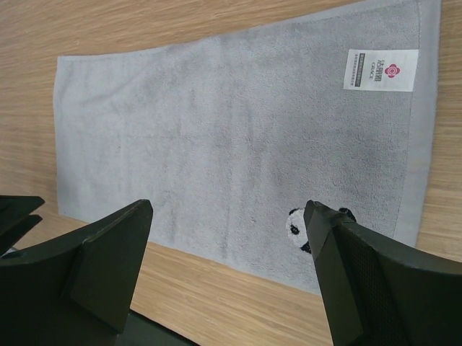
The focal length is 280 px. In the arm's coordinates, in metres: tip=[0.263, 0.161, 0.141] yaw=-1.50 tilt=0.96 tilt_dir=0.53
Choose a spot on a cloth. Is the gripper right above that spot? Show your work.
Cloth: at (216, 130)
Spot straight below the gripper: (303, 187)
Offset right in the picture ≈ -0.094 m
Offset up in the picture ≈ 0.056 m
Picture right, in the arm's axes = (cos(yaw), sin(yaw)) = (cos(-1.50), sin(-1.50)) = (0.071, -0.997)
Picture up, in the arm's axes = (-sin(yaw), cos(yaw)) = (0.997, 0.071)
Move = offset right × picture right + offset up × picture up = -0.094 × (0.071, -0.997) + 0.056 × (0.997, 0.071) = (0.049, 0.098) m
Target = tip + move = (0.263, 0.161) + (0.049, 0.098) = (0.312, 0.259) m
Distance to move = √(0.049² + 0.098²) = 0.110 m
Lined up (within 0.02 m)? 0.110 ≥ 0.02, so no
